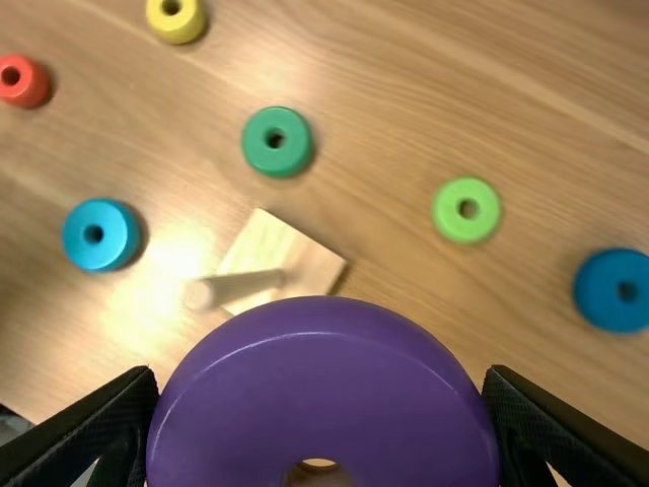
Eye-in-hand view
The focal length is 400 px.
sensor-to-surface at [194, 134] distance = 0.342 m
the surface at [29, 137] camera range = 0.349 m
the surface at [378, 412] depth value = 0.075 m
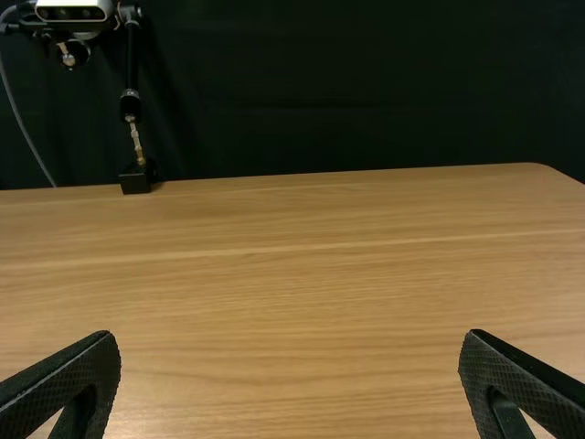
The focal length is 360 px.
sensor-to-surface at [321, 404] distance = 0.252 m
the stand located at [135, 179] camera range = 0.575 m
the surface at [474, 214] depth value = 0.482 m
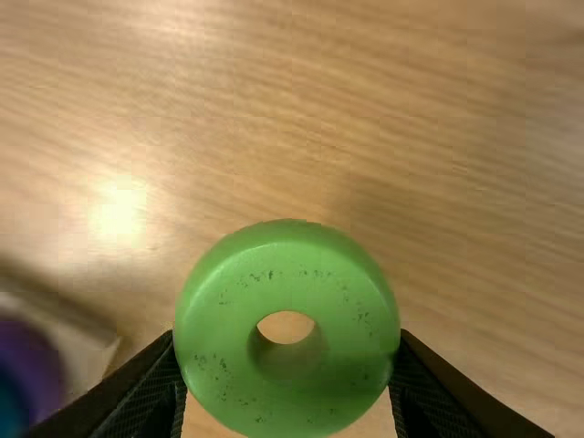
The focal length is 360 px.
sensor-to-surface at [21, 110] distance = 0.169 m
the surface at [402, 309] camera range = 0.182 m
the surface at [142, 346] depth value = 0.184 m
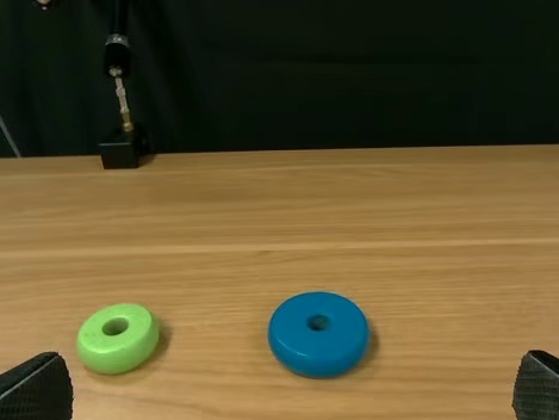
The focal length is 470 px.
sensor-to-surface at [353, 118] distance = 0.720 m
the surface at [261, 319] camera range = 0.345 m
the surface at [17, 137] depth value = 0.754 m
